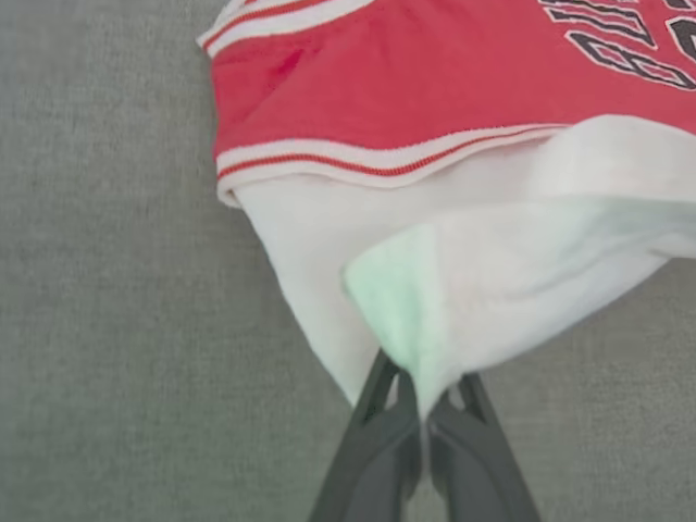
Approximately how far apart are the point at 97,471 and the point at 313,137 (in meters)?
0.127

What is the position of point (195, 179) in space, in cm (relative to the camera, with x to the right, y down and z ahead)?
(-5.5, -3.0, 20.7)

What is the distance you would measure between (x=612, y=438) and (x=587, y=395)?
0.75 inches

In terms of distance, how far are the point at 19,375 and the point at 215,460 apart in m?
0.066

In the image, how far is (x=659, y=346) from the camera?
20.4cm

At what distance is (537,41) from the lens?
0.733 feet

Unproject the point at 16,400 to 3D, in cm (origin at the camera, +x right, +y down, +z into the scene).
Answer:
(-10.2, 4.3, 18.0)

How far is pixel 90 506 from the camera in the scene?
17.6cm

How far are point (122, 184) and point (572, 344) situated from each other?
178 mm

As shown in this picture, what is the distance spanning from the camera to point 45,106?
0.695ft

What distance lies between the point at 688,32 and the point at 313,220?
0.226m

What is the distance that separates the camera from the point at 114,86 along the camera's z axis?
0.217 metres

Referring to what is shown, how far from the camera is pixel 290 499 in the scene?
181 mm

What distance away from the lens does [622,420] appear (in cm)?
19.6

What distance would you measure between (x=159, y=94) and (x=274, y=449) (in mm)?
140

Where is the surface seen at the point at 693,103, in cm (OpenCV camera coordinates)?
(15.8, -7.3, 22.2)

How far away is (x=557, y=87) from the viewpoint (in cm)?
21.1

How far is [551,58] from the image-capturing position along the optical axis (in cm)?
21.9
